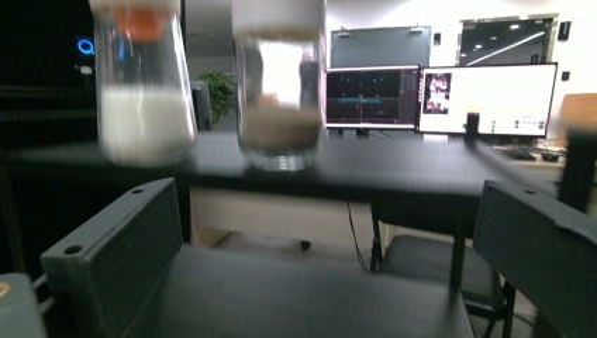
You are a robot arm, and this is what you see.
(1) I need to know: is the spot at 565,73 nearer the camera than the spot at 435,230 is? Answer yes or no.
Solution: No
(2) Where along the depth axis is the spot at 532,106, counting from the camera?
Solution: Roughly 140 centimetres.
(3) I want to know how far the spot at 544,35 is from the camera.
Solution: 306 centimetres or so.
